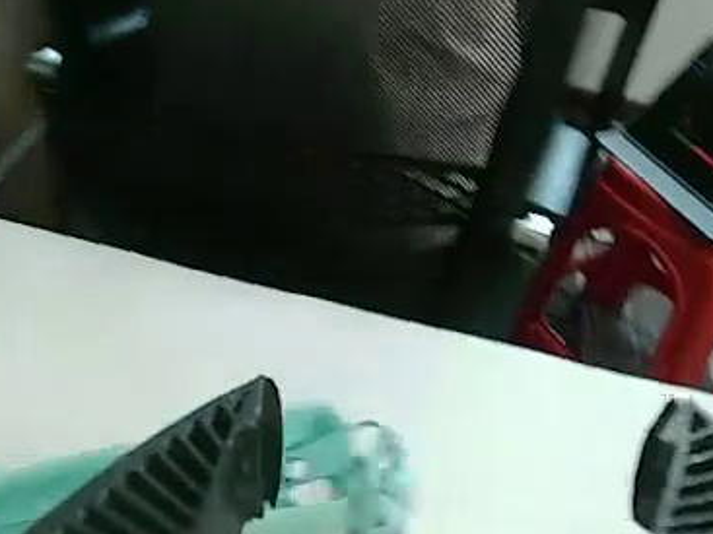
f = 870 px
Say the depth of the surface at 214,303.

513 mm

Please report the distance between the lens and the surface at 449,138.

821 mm

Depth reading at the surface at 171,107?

826 mm

